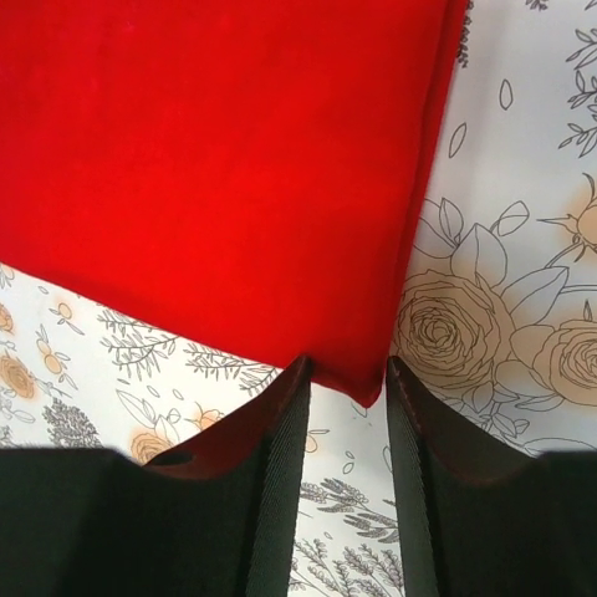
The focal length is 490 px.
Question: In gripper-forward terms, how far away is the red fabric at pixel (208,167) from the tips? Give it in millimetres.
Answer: Roughly 47 mm.

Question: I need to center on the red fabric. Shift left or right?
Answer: Left.

